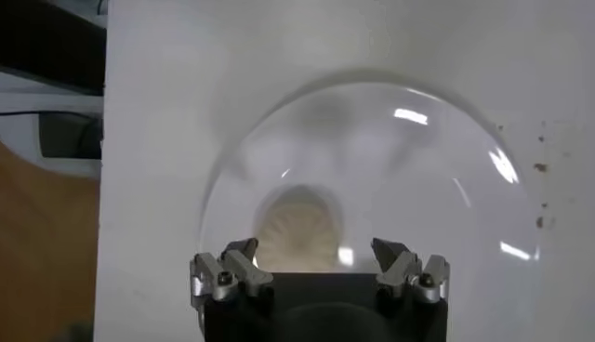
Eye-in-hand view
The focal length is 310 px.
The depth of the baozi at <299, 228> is 29.2 cm.
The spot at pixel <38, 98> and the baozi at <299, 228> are 87.2 cm apart.
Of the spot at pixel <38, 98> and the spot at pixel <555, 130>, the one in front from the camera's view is the spot at pixel <555, 130>.
